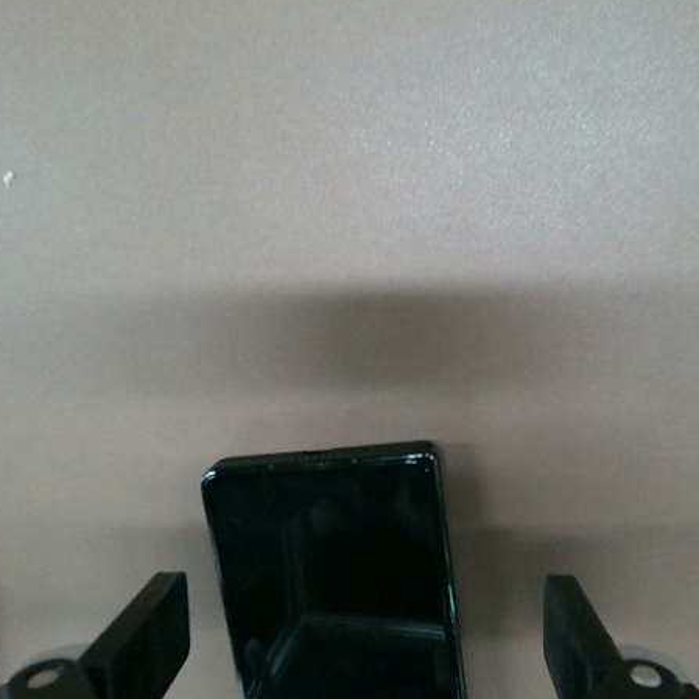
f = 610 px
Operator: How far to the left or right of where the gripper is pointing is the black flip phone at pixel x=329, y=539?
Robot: 0.4 inches left, roughly.
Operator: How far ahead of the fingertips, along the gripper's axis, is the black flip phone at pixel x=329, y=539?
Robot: 0.4 inches more.
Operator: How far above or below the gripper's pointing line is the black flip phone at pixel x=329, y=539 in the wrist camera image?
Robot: It's 0.4 inches up.
